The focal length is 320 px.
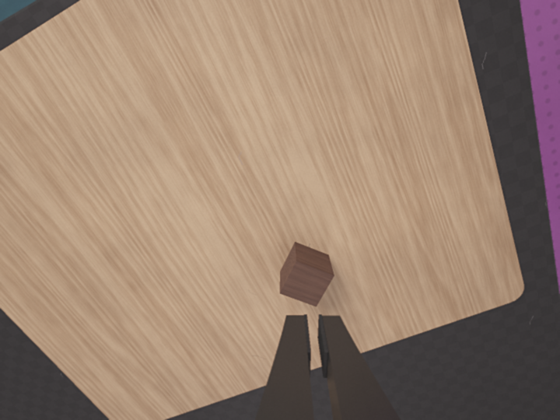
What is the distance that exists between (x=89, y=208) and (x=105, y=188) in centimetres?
1.8

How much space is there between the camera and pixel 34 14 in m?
0.159

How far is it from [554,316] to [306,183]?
0.204 meters

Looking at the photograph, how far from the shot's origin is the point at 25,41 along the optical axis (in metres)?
0.163

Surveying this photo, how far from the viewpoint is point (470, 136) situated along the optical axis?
0.586 ft

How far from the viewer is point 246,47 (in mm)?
163

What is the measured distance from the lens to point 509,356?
0.239 metres

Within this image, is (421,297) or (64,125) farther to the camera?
(421,297)

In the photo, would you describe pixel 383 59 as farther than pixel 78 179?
No

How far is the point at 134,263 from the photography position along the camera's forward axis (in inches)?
8.33

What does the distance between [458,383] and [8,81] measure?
36.2cm

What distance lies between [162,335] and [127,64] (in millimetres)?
183

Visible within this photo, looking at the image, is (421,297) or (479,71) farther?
(421,297)

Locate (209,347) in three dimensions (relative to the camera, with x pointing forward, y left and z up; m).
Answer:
(0.238, 0.053, -0.103)

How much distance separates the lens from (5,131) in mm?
180

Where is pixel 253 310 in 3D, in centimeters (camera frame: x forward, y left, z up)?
(22.5, 1.9, -7.2)

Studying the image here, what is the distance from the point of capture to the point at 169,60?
16.6 centimetres
